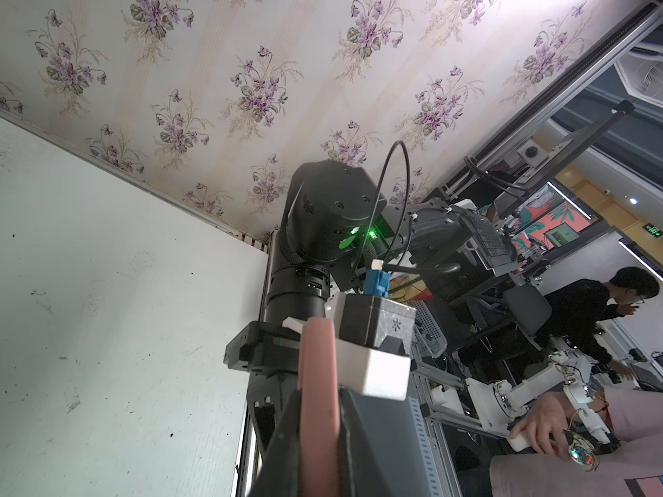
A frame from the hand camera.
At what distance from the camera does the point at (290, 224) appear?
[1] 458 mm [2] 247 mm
2
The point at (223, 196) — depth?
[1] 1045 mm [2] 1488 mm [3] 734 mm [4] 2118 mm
3
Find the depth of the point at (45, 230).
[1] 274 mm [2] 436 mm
2
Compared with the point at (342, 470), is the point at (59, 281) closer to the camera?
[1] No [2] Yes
1
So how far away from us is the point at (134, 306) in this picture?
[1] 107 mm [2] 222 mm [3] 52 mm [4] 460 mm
4
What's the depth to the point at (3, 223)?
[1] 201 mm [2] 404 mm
2
